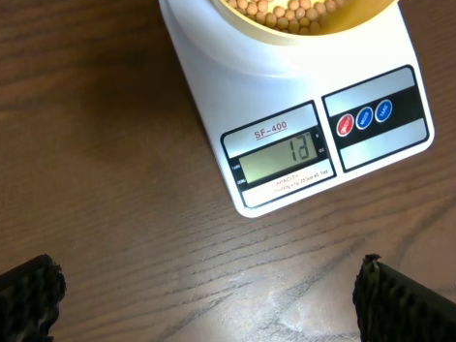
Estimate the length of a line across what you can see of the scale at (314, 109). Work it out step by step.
Real size ≈ 15.0 cm
Opposite edges: (198, 108), (406, 31)
Size in pixels = sqrt((406 - 198)^2 + (108 - 31)^2) = 222 px
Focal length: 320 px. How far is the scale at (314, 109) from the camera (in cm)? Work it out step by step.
Distance = focal length * real size / size in pixels = 320 * 15.0 / 222 = 21.6 cm
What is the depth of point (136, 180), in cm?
22.5
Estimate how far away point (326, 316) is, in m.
0.236
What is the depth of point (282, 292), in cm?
23.3
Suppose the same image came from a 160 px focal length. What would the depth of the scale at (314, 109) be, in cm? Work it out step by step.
Distance = focal length * real size / size in pixels = 160 * 15.0 / 222 = 10.8 cm
